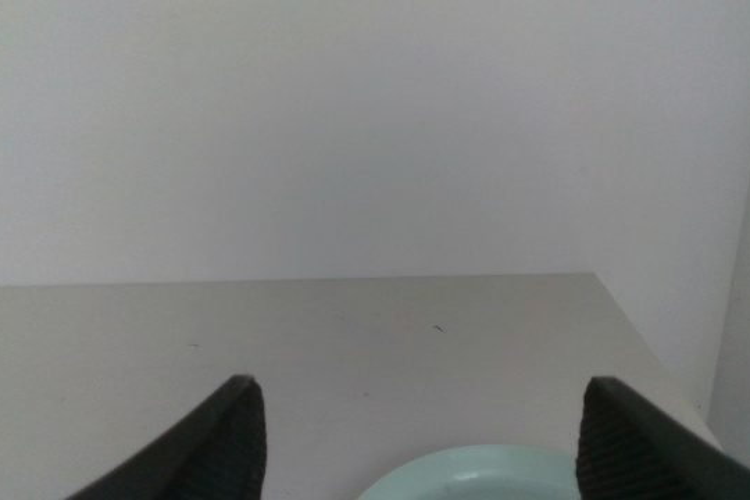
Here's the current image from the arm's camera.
Operator: Report the mint green bowl at (504,477)'s offset above or below the gripper's aim line in the end effector's frame. Answer in centimetres. Roughly is fine. Answer in JSON. Count up as positive.
Robot: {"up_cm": -18}
Operator: how far is the mint green bowl at (504,477) off the gripper centerline, left or right? Answer in centimetres. Roughly is fine. Answer in JSON. Positive means right.
Robot: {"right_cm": 6}
Operator: Camera-to-mint green bowl at (504,477) range? Answer in centimetres. Roughly is fine. Answer in JSON.
Robot: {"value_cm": 36}
